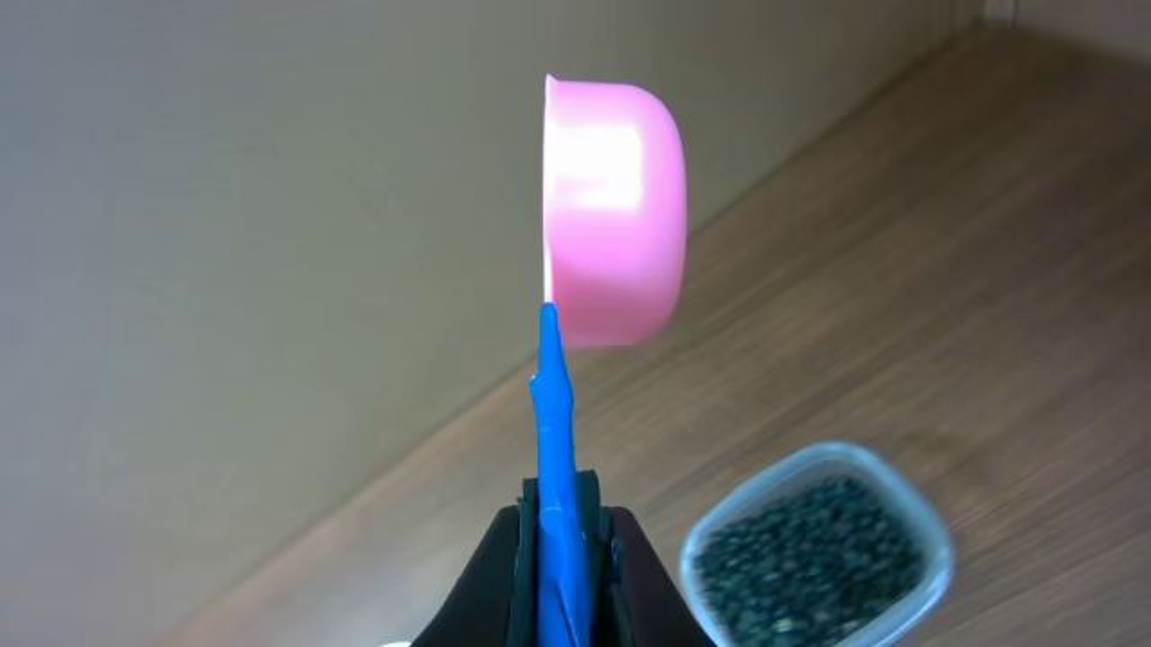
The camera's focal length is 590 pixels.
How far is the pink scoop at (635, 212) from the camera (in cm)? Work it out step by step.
Physical span ≈ 3.5 cm
Endpoints: (544, 212), (686, 212)
Span in pixels = 686 − 544 = 142 px
Depth = focal length × physical span / span in pixels = 590 × 3.5 / 142 = 14.5 cm
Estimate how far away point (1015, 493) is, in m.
0.397
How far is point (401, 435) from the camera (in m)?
0.679
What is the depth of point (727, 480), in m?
0.499
